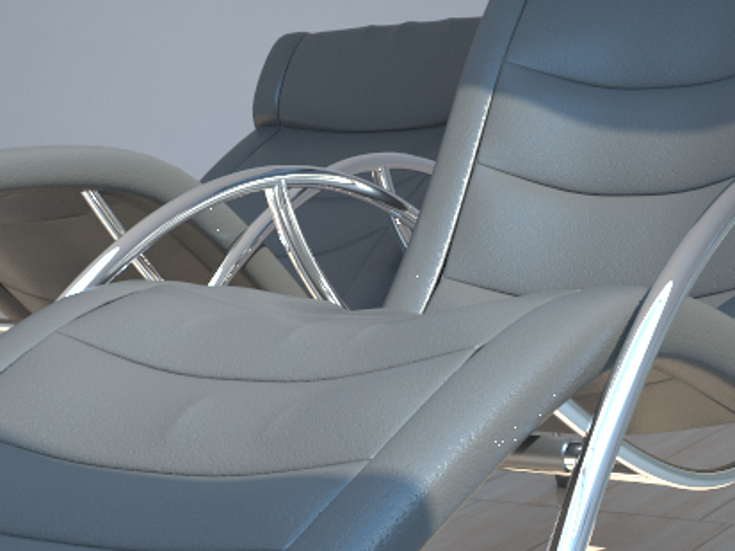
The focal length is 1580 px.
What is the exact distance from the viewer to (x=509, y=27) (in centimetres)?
262

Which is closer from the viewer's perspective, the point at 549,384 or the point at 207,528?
the point at 207,528

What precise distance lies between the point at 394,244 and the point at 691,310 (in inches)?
57.1

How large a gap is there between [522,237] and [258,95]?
1.49 m

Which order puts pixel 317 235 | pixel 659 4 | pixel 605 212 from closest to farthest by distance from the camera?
pixel 605 212 < pixel 659 4 < pixel 317 235

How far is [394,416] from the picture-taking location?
1354mm

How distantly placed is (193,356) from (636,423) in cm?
66

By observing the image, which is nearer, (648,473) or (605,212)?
(648,473)

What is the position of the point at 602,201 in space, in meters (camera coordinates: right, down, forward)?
(0.35, -0.11, 2.37)

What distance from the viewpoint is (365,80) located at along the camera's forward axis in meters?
3.62

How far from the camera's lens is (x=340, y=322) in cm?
166

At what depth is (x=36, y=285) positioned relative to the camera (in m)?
2.83

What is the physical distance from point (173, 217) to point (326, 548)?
3.04 feet

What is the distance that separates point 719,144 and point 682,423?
0.48 meters

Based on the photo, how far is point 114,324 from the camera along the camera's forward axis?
5.66 feet

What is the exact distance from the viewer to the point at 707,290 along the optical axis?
7.15 feet

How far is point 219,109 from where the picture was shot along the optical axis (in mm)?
6170

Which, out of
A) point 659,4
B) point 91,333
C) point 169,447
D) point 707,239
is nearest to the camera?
point 169,447

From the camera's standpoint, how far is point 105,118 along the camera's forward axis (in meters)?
6.50

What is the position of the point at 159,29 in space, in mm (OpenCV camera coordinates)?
(-824, -975, 6294)

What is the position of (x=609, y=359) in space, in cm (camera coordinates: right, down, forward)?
(23, 8, 147)

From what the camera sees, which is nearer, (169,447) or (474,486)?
(474,486)

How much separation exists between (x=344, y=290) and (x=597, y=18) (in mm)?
752
